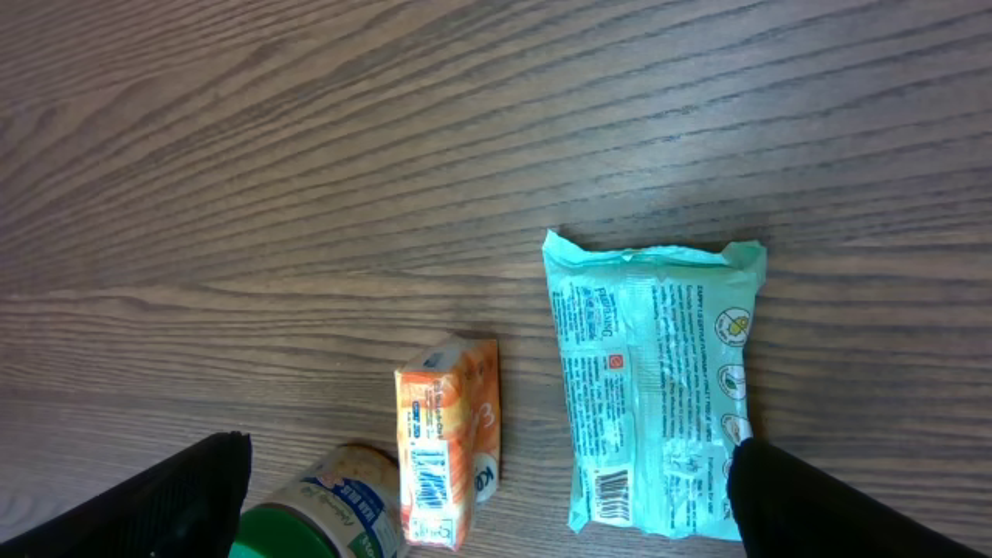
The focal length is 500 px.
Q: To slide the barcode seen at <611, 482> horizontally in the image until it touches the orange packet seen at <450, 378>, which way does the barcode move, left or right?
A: left
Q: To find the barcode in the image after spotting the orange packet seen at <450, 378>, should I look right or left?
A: right
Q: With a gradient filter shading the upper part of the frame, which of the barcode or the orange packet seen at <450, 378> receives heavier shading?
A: the orange packet
